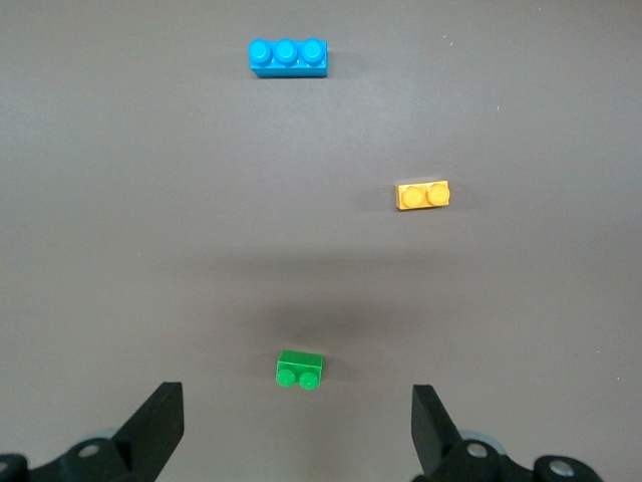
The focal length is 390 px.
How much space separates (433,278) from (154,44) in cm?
48.9

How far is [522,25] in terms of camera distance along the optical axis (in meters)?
0.483

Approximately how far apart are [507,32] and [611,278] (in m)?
0.363

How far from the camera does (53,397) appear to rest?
24.05 inches

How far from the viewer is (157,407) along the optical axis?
0.130 meters

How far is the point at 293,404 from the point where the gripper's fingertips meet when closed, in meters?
0.471

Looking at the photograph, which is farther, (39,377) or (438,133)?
(39,377)

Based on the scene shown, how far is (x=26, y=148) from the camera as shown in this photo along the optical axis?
0.535m

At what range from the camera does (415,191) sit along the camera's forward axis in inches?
19.10

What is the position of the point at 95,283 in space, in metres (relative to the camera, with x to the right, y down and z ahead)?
(-0.338, 0.057, 0.571)

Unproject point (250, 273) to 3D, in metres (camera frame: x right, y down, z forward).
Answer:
(-0.106, 0.040, 0.558)

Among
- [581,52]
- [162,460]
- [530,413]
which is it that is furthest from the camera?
[530,413]

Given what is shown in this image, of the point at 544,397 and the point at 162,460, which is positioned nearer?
the point at 162,460

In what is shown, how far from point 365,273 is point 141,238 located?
1.061 ft

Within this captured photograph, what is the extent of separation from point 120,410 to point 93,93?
474mm

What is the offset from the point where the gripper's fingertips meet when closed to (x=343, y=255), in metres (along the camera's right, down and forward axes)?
(0.038, -0.048, 0.384)

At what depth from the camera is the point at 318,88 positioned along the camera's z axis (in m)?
0.507

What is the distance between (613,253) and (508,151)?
0.209 metres

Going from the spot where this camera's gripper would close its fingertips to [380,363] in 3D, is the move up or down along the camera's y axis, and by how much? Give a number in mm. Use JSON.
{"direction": "down", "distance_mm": 113}

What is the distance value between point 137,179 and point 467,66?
1.529ft

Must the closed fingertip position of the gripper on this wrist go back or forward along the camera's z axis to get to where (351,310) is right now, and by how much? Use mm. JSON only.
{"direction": "forward", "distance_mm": 399}

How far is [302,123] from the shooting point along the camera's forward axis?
51.7cm

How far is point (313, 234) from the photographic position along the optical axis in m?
0.544

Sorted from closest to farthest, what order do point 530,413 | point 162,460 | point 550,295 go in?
point 162,460, point 550,295, point 530,413

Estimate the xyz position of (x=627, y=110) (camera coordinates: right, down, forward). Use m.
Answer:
(0.392, -0.173, 0.498)

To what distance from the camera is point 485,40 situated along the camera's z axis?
0.489m

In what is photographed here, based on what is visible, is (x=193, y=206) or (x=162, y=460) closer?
(x=162, y=460)
